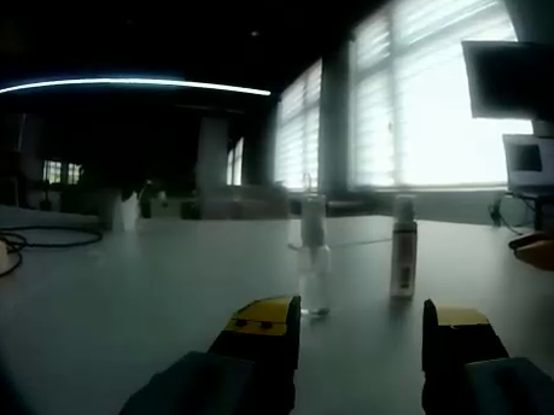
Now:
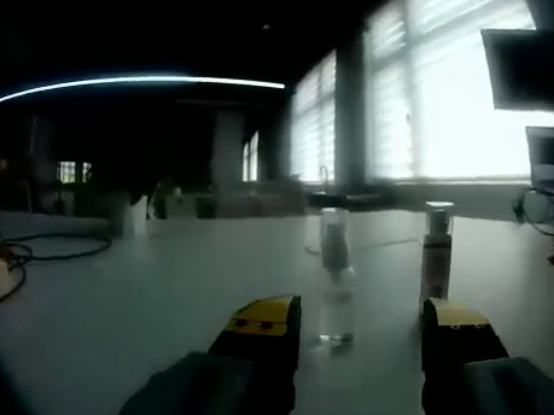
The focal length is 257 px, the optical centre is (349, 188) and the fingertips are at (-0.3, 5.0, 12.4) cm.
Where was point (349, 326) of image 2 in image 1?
[325, 301]
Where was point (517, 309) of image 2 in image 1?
[495, 302]
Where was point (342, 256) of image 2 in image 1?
[318, 235]
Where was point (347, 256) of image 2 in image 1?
[323, 235]
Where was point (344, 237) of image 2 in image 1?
[321, 217]
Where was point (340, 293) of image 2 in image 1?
[317, 271]
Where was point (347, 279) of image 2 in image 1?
[322, 257]
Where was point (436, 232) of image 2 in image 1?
[404, 219]
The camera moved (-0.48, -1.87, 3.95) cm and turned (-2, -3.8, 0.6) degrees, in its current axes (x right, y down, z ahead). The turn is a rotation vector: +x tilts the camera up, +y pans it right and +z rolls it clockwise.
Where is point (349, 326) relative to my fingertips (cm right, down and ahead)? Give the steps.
In image 1: (325, 301)
Lens distortion: too large to triangulate
Depth by eye: about 22.9 cm
Right of the camera: about 0.0 cm
Down from the camera: about 13.7 cm
From the fingertips = (right, down, depth) - fingertips = (0.0, 13.7, 22.9) - (-0.3, 5.0, 12.4) = (0.3, 8.7, 10.5) cm
Would the fingertips close on that exact spot? no
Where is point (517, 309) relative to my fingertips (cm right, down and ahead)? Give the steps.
In image 1: (495, 302)
Lens distortion: too large to triangulate
Depth by eye: about 22.1 cm
Right of the camera: about 19.1 cm
Down from the camera: about 13.7 cm
From the fingertips = (right, down, depth) - fingertips = (19.1, 13.7, 22.1) - (-0.3, 5.0, 12.4) = (19.4, 8.7, 9.7) cm
Would the fingertips close on that exact spot? no
